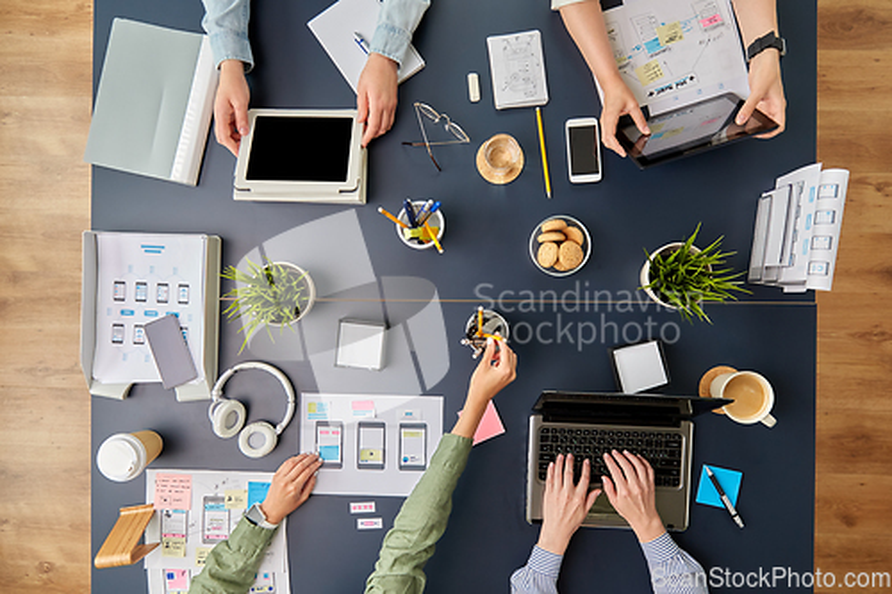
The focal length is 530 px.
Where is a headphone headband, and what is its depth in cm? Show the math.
Location: (263, 368)
Edges: (220, 379), (293, 398)
Size in pixels = √((293 - 220)² + (398 - 379)²) = 75 px
True size ≈ 15.3 cm
Depth = focal length × true size / size in pixels = 530 × 15.3 / 75 = 108.1 cm
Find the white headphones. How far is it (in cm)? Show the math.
Location: (236, 414)
Edges: (234, 368), (261, 457)
Size in pixels = √((261 - 234)² + (457 - 368)²) = 93 px
True size ≈ 18.8 cm
Depth = focal length × true size / size in pixels = 530 × 18.8 / 93 = 107.1 cm
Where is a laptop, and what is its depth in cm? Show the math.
Location: (619, 434)
Edges: (528, 445), (693, 446)
Size in pixels = √((693 - 528)² + (446 - 445)²) = 165 px
True size ≈ 32.1 cm
Depth = focal length × true size / size in pixels = 530 × 32.1 / 165 = 103.1 cm
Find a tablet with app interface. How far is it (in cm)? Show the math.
Location: (689, 131)
Edges: (619, 143), (768, 116)
Size in pixels = √((768 - 619)² + (143 - 116)²) = 151 px
True size ≈ 29.2 cm
Depth = focal length × true size / size in pixels = 530 × 29.2 / 151 = 102.5 cm
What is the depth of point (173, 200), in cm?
111.0
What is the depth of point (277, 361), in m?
1.101
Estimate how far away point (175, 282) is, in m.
1.081
